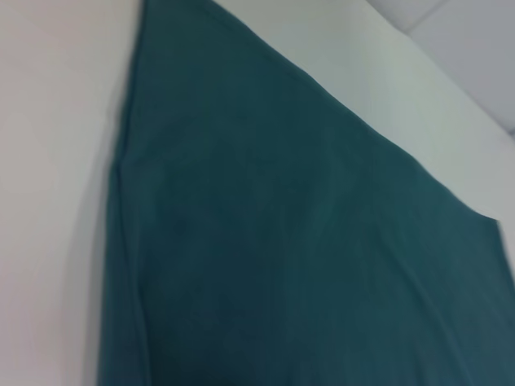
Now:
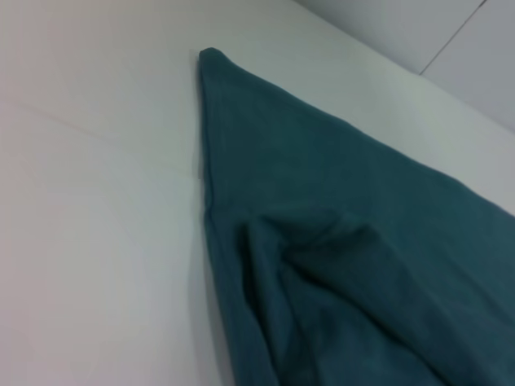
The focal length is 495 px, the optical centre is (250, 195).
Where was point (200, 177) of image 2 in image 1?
[117, 118]
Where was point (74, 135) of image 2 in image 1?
out of view
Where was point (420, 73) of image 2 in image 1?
[406, 32]
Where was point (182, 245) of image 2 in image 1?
[71, 202]
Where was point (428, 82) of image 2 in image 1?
[411, 44]
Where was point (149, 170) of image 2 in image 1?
[49, 102]
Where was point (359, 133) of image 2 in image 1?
[322, 91]
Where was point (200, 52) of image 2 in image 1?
out of view
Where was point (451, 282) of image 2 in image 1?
[380, 270]
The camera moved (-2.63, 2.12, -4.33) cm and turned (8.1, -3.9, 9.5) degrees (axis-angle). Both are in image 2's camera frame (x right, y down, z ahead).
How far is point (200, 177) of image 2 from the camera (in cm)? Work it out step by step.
In image 1: (117, 118)
Lens distortion: small
Corrected for the turn = (117, 118) rotated by (-8.1, 3.9, -9.5) degrees = (149, 209)
Disparity in x = 149 − 200 = -51 px
Pixels from centre = 149 − 250 = -101 px
Depth = (focal length × move right − pixels from centre × move ahead) / disparity = (495 × (-2.63) − (-101) × (-4.33)) / (-51) = (-1301.85 − 437.33) / (-51) = -1739.18 / (-51) = 34.1 cm
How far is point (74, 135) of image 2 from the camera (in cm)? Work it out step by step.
In image 1: out of view, so can't triangulate
Depth ≈ 30.2 cm
